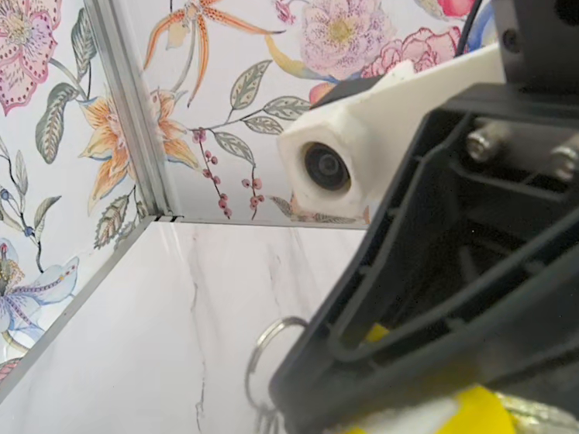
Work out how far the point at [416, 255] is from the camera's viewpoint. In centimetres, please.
12.0 cm
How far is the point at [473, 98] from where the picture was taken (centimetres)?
13.1 cm
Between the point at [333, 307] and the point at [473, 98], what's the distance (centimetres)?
6.1 cm
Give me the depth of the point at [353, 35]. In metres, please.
0.654 m
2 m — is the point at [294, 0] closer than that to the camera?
yep
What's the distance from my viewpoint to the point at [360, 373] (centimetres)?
9.4 cm
